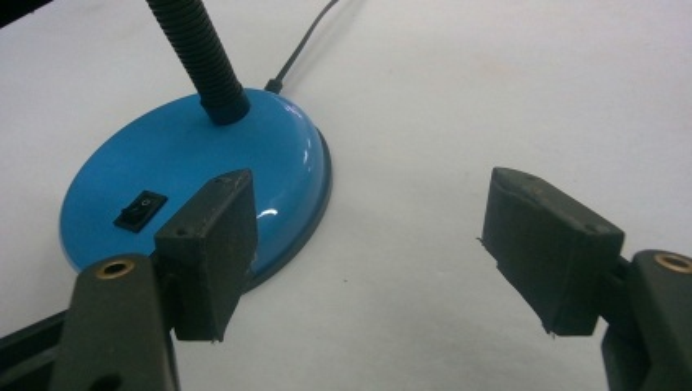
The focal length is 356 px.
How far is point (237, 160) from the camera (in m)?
0.18
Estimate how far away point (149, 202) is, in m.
0.17
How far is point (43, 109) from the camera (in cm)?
29.2
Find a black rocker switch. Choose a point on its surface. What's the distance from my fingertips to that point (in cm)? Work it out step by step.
Where the fingertips would meet: at (373, 215), depth ≈ 11.2 cm
Black rocker switch: at (139, 210), depth ≈ 16.3 cm
Forward = object depth - fingertip depth = 16.3 - 11.2 = 5.1 cm
Right of the fingertips ≈ -10.4 cm
Down from the fingertips ≈ 0.1 cm
Distance = √(forward² + right² + down²) = √(5.1² + (-10.4)² + 0.1²) = 11.6 cm
